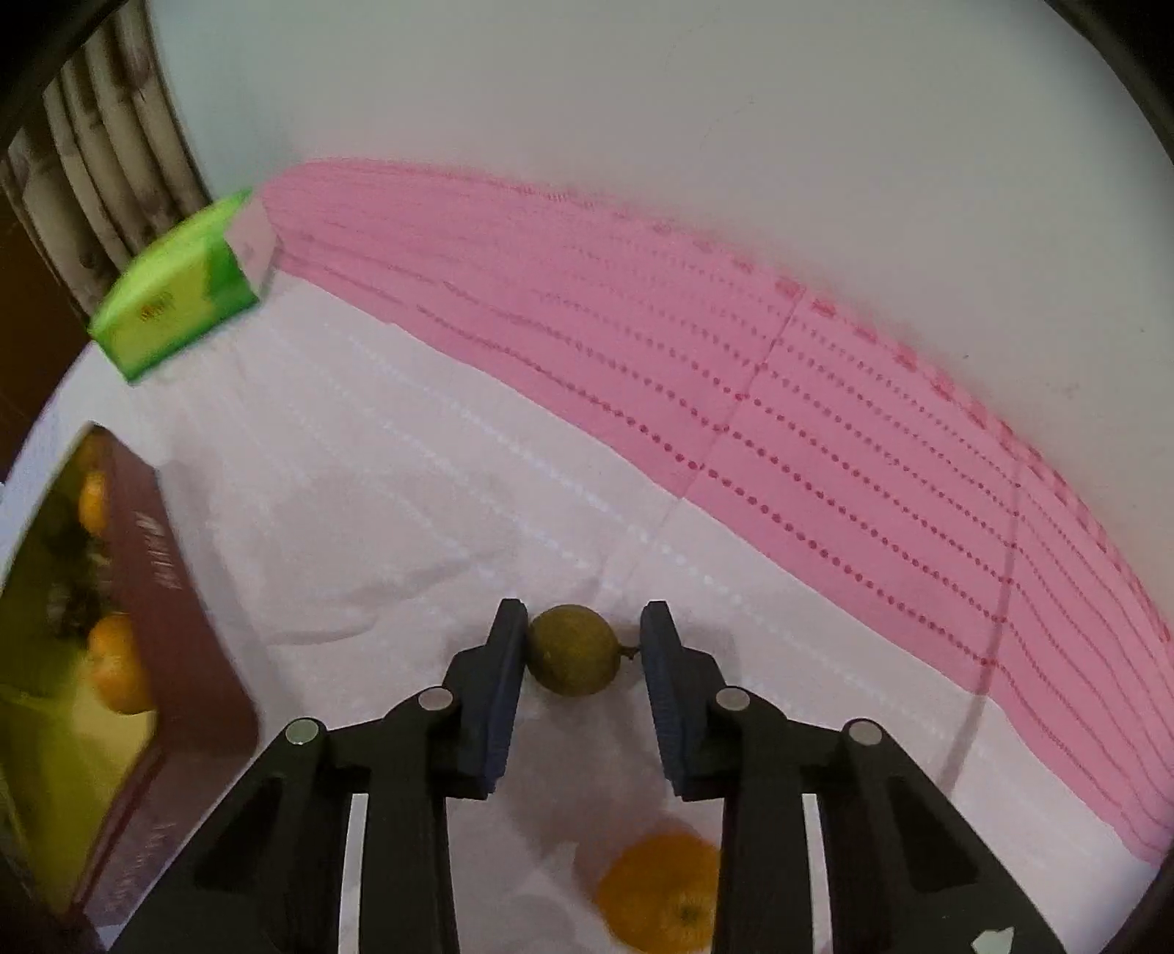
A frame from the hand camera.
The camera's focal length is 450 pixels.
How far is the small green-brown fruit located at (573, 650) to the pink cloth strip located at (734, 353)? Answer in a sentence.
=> My estimate is 13.8 cm.
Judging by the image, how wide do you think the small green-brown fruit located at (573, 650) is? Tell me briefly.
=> Roughly 2.6 cm.
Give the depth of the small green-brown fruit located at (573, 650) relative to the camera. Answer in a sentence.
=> The small green-brown fruit located at (573, 650) sits about 10.7 cm away.
